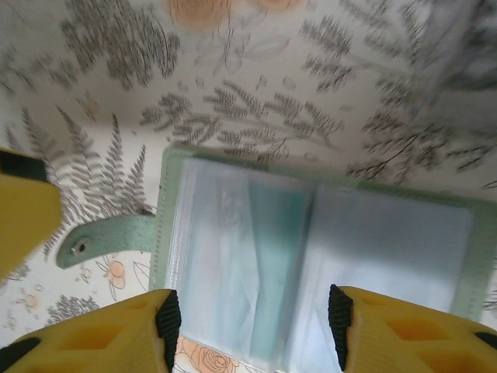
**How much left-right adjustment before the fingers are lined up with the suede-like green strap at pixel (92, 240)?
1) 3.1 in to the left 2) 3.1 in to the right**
1)

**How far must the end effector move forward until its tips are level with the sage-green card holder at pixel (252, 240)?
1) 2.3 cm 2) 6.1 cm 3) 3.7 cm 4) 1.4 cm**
2)

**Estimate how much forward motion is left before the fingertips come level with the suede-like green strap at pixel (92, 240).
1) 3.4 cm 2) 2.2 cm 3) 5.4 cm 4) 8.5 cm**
3)

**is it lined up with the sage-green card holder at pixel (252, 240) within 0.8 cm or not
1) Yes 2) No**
2)

